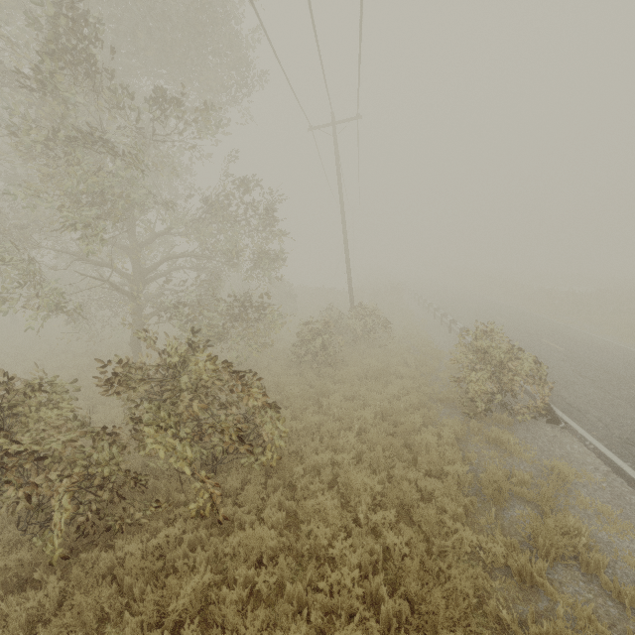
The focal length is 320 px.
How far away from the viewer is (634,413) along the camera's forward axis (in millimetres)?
9492

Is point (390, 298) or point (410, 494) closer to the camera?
point (410, 494)

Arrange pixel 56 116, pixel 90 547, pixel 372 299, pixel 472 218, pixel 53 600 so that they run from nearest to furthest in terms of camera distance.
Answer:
pixel 53 600
pixel 90 547
pixel 56 116
pixel 372 299
pixel 472 218

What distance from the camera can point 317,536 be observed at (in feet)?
20.0

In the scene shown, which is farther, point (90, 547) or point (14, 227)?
point (14, 227)

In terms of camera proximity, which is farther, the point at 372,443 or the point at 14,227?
the point at 14,227

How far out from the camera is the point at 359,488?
6.78m

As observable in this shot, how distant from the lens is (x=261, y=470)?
290 inches

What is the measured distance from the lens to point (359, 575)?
16.9 feet

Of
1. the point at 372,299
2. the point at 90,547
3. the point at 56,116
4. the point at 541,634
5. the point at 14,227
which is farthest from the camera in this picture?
the point at 372,299

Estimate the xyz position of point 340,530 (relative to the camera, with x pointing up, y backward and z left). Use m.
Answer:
(-4.02, -6.00, -0.44)

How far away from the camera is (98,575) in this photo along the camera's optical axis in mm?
4922

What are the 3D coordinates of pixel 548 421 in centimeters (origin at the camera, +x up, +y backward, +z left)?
(-307, -941, -684)

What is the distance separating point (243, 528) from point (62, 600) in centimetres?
289

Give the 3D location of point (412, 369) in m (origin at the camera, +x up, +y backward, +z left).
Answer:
(-2.24, -13.62, -4.07)

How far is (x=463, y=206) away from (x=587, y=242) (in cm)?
2665

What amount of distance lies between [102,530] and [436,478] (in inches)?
267
